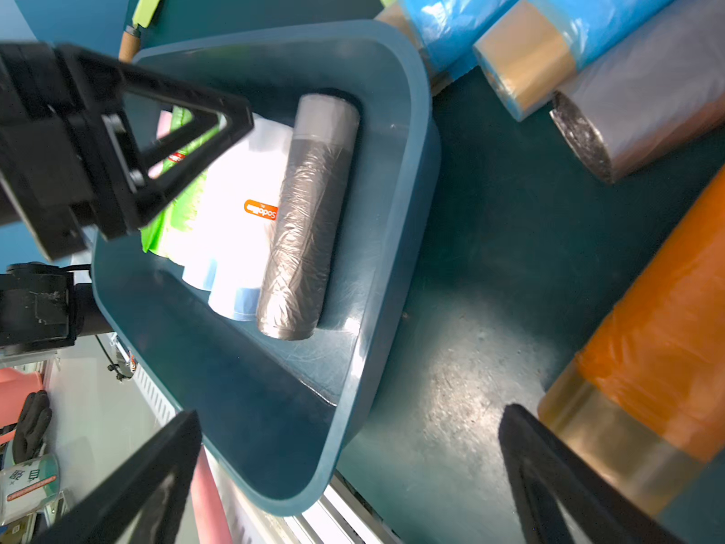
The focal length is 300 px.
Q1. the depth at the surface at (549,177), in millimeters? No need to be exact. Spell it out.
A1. One hundred seventy millimetres

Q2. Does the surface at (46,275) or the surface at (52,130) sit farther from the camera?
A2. The surface at (46,275)

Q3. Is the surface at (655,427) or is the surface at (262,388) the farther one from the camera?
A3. The surface at (262,388)

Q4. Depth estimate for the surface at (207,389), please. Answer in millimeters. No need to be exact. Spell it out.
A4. Two hundred thirty-two millimetres

